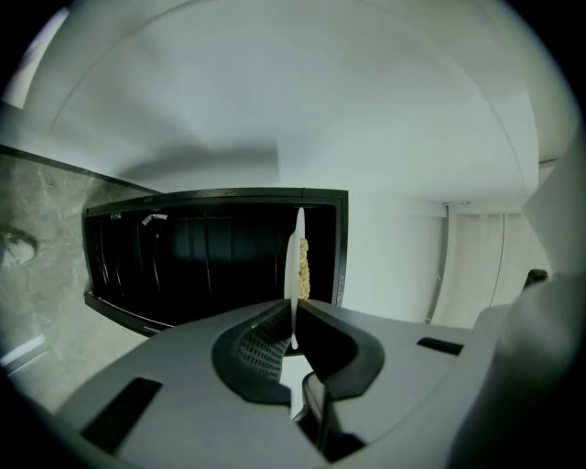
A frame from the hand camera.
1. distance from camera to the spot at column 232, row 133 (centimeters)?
27.3 centimeters.
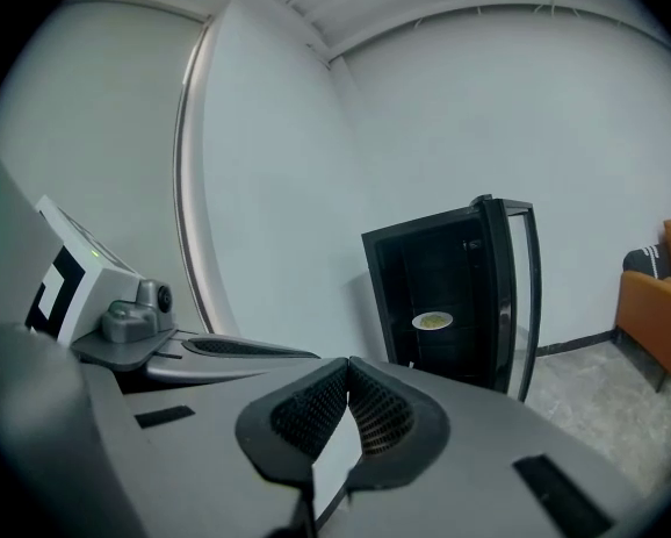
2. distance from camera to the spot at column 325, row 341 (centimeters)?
63.1 centimeters.
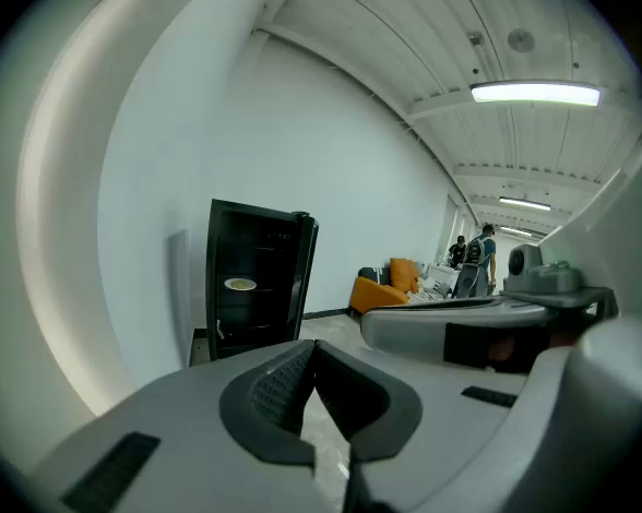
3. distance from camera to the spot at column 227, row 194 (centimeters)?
106.9 centimeters.
